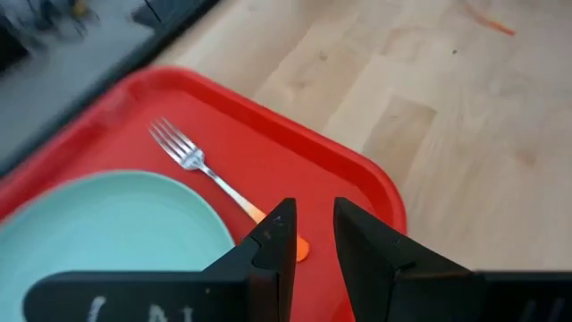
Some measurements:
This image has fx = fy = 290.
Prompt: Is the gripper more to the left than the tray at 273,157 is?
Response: no

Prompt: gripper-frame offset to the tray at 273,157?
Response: The fingertips will meet the tray at 273,157 after a gripper-frame move of 0.027 m left, 0.040 m down and 0.184 m forward.

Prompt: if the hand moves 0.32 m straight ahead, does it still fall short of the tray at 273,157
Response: no

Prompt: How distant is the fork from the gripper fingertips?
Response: The straight-line distance between the gripper tips and the fork is 0.251 m.

